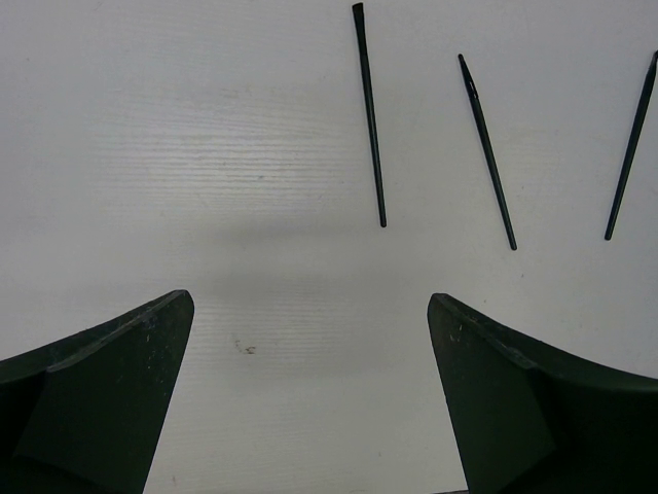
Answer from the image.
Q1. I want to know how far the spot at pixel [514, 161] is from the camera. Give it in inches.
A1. 13 inches

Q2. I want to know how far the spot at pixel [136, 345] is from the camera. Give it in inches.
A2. 4 inches

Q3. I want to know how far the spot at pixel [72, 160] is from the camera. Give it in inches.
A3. 11 inches

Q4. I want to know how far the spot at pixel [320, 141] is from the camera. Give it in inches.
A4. 12 inches

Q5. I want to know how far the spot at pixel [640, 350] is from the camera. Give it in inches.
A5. 14 inches

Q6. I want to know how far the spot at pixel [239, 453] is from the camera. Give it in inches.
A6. 12 inches

